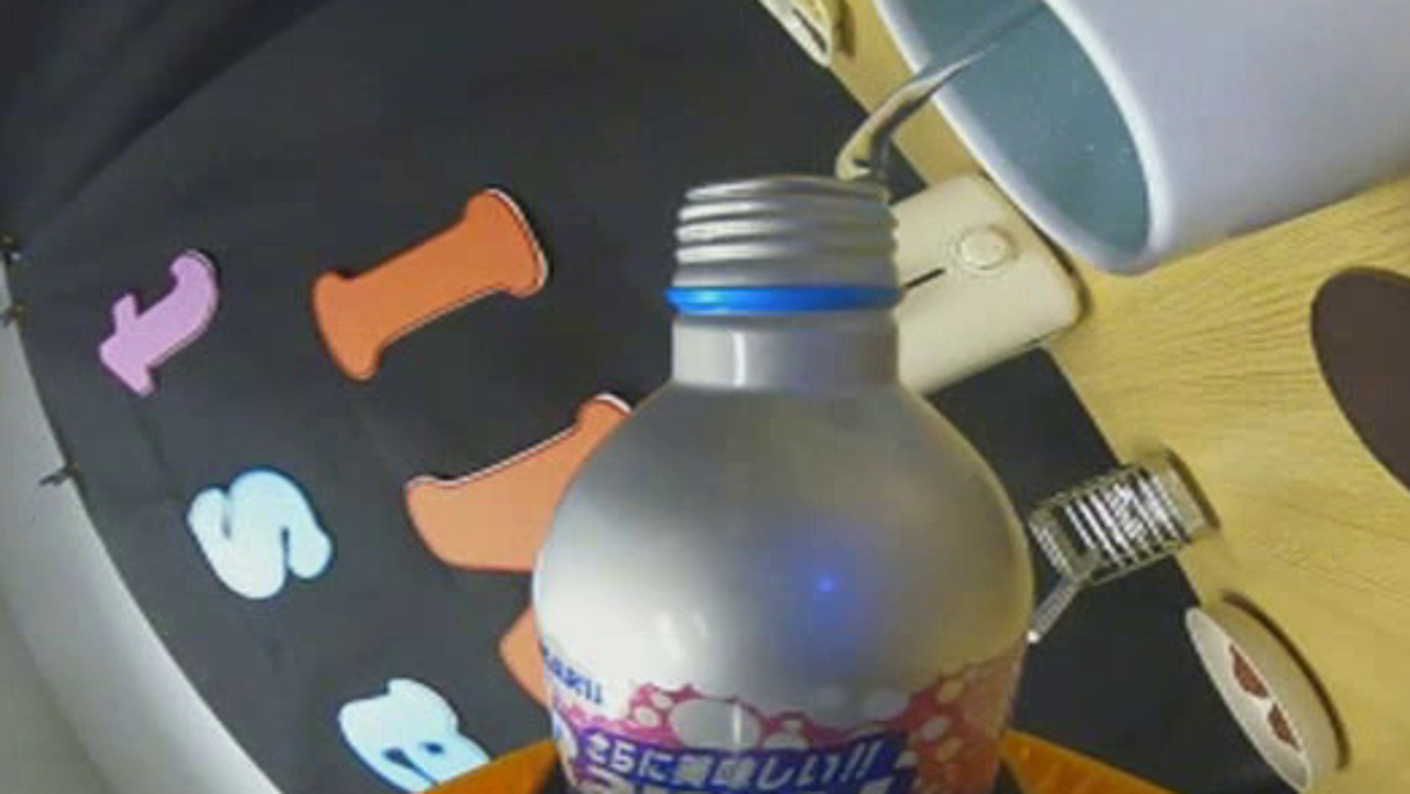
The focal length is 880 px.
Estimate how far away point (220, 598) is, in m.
0.921
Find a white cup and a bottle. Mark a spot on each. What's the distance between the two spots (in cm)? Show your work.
White cup: pixel (1308, 1), depth: about 8.0 cm
Bottle: pixel (781, 563), depth: about 9.4 cm
Offset in the image plane: about 10.0 cm
Depth offset = 9.4 - 8.0 = 1.4 cm
Distance = sqrt(offset in the image plane^2 + depth offset^2) = sqrt(10.0^2 + 1.4^2) = 10.1 cm
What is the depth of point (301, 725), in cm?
92.7
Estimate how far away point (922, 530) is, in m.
0.099
